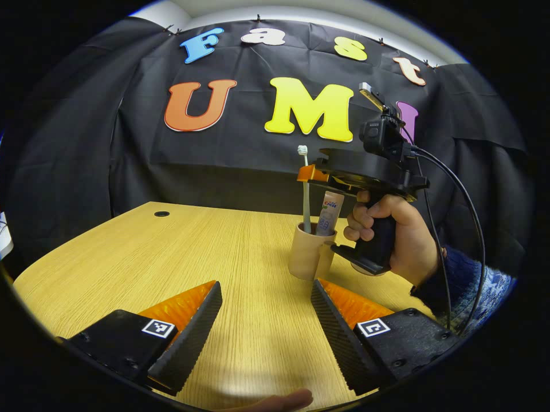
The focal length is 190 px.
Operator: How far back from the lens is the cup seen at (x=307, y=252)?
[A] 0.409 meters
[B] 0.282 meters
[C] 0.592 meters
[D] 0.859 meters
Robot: B
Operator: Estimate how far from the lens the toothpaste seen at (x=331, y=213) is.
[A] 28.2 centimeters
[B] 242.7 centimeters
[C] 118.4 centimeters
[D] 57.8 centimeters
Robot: A
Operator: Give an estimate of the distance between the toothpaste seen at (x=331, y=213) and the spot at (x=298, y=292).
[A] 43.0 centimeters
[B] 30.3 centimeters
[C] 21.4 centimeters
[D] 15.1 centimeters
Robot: D
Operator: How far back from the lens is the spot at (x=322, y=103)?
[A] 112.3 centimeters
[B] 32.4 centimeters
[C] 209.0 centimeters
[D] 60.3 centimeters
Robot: D
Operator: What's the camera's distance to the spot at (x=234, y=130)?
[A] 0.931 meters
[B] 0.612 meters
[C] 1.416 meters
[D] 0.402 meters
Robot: B
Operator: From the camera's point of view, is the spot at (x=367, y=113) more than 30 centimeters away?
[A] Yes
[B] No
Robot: A
